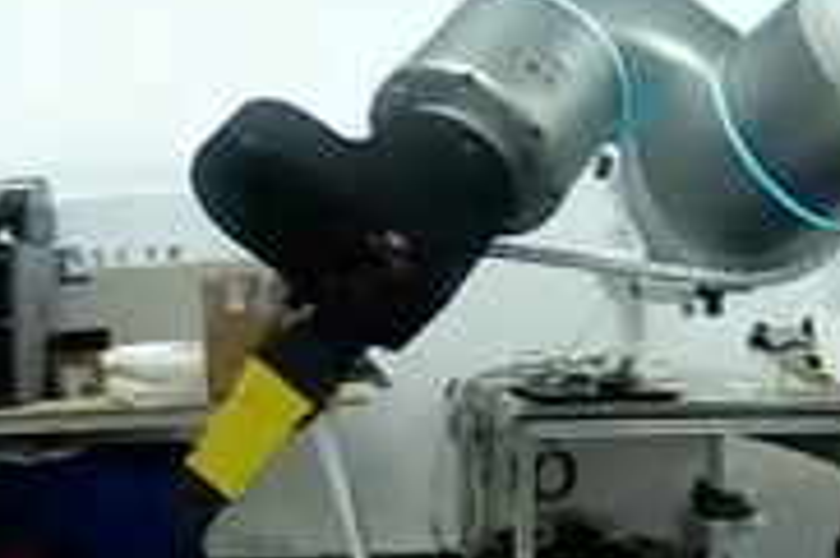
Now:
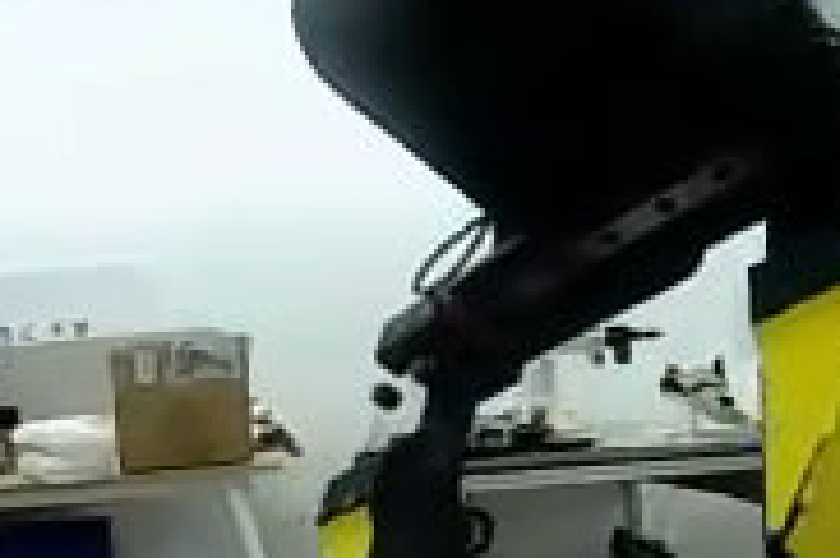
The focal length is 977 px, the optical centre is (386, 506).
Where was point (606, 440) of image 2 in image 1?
[691, 393]
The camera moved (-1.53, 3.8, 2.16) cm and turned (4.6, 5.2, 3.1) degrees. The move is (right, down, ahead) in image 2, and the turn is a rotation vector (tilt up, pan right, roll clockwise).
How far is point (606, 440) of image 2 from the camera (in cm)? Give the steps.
In image 1: (691, 393)
Lens distortion: too large to triangulate
Depth: about 241.7 cm
